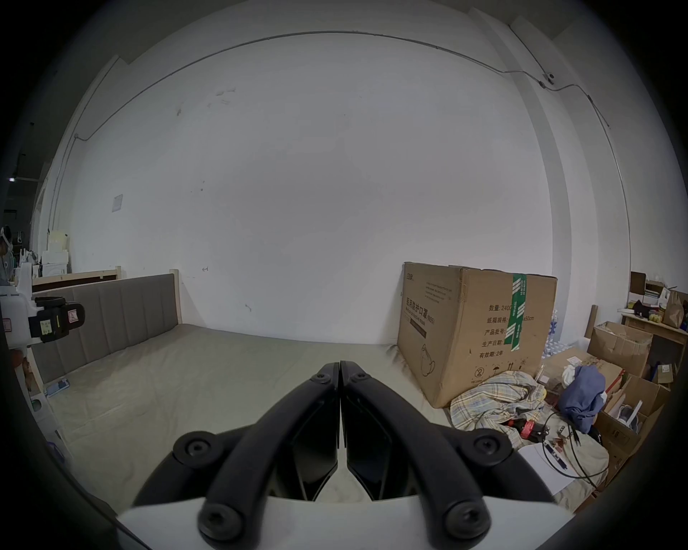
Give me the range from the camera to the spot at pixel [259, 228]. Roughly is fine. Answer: 112 cm
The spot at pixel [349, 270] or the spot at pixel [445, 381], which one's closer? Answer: the spot at pixel [445, 381]
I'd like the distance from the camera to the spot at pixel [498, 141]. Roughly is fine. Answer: 105 cm
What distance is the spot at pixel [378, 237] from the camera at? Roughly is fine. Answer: 113 cm
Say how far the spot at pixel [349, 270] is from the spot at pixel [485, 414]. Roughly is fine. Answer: 94 cm
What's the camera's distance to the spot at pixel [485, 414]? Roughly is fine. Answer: 42 cm
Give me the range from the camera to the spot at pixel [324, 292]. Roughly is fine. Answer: 115 cm
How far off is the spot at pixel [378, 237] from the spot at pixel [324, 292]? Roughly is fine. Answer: 44 cm
